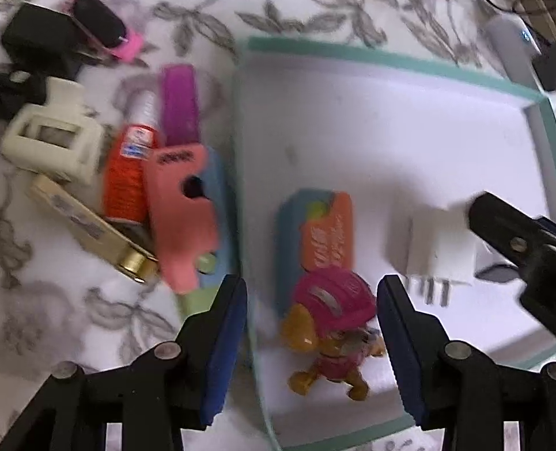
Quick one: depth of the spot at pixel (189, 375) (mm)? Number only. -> 78
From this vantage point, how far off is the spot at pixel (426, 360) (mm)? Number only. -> 77
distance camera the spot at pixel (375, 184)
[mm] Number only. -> 217
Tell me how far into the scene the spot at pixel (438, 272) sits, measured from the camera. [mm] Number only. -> 188
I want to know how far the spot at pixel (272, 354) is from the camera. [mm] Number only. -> 187
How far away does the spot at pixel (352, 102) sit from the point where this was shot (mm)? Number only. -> 223
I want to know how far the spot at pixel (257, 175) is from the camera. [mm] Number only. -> 200
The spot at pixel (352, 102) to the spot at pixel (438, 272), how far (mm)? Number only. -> 124
